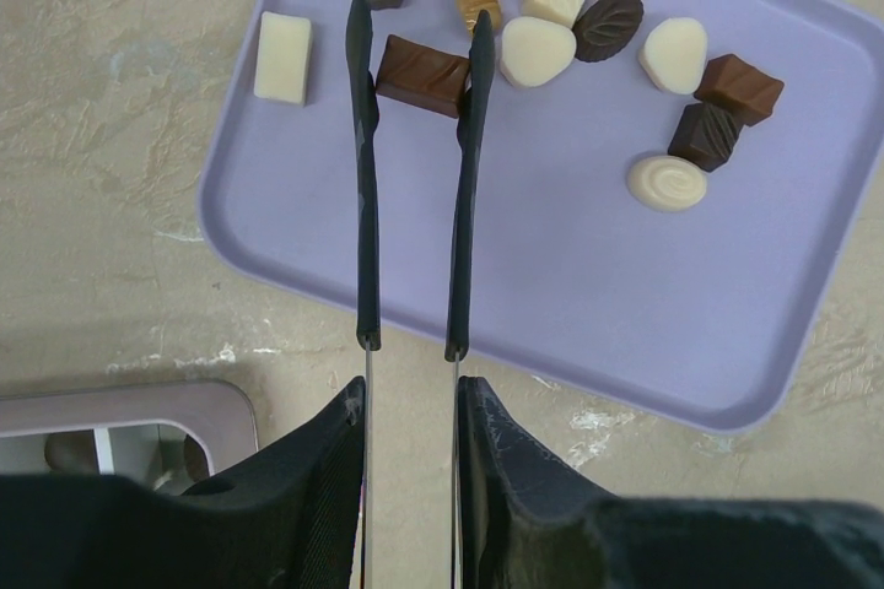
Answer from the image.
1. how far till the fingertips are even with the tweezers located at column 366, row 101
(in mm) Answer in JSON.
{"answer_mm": 70}
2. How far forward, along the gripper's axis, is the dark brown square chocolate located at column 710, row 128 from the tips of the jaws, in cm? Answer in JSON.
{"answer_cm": 14.8}
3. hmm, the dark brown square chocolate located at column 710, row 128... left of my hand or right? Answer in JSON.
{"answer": "right"}
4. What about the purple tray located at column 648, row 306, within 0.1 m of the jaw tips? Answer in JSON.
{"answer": false}
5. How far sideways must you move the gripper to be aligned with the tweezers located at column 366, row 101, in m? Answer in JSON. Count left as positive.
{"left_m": 0.018}
